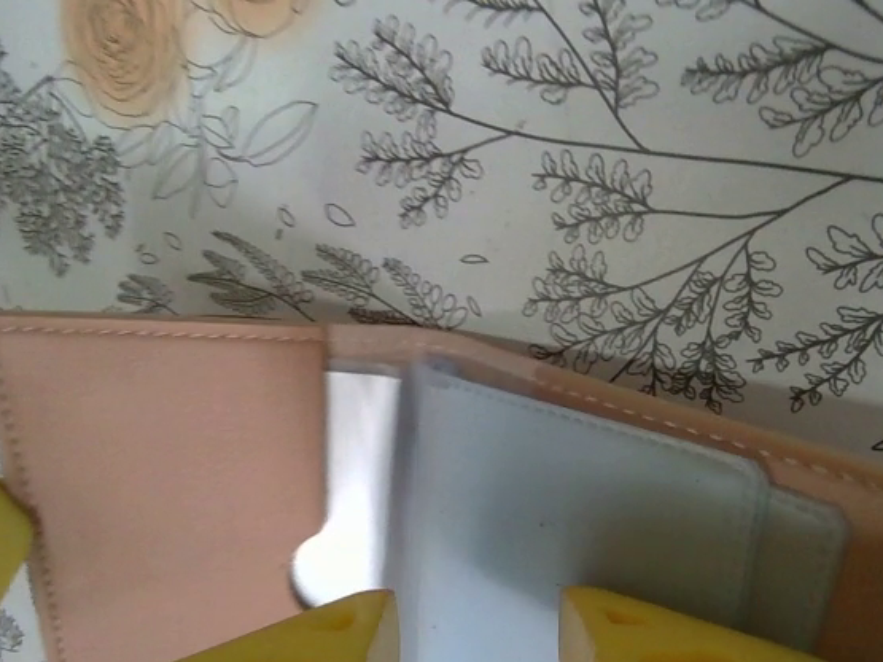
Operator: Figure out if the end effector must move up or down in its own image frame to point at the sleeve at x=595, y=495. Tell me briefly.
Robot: That's a move up.
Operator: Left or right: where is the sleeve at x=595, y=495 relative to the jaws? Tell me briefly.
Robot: Hmm, right.
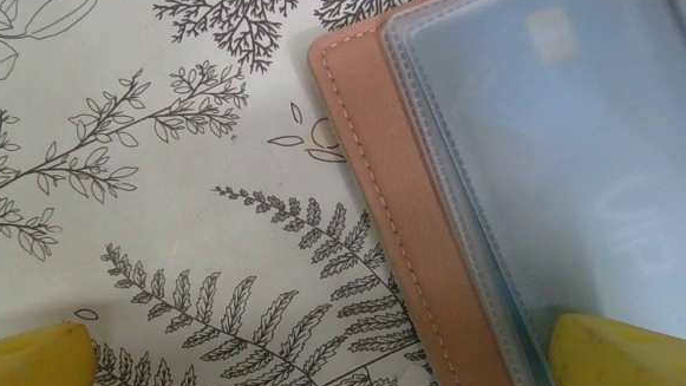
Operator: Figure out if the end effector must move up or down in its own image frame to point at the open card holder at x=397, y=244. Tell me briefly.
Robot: That's a move up.
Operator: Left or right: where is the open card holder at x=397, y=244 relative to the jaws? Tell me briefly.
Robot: Hmm, right.
